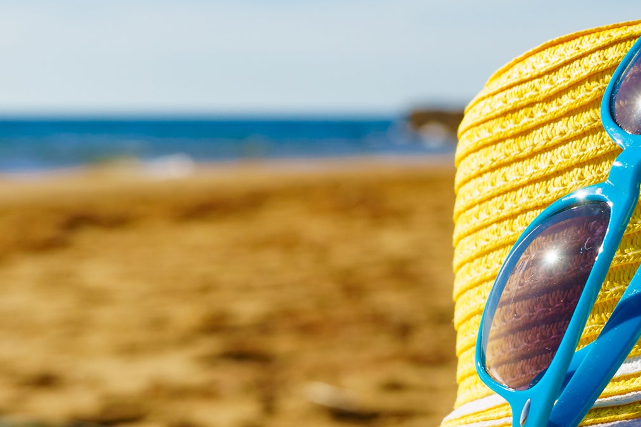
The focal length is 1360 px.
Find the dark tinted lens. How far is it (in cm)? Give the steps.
Position in the image: (543, 294)
Edges: (499, 381), (590, 201)
Size in the image = √((590 - 499)² + (381 - 201)²) = 202 px
True size ≈ 5.4 cm
Distance from the camera = focal length × true size / size in the image = 1360 × 5.4 / 202 = 36.4 cm
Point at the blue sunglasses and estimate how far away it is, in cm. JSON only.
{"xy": [605, 209], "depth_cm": 34.8}
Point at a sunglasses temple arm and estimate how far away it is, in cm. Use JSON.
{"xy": [629, 332], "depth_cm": 34.0}
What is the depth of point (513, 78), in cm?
40.8
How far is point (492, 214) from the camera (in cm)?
41.4
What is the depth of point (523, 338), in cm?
36.8
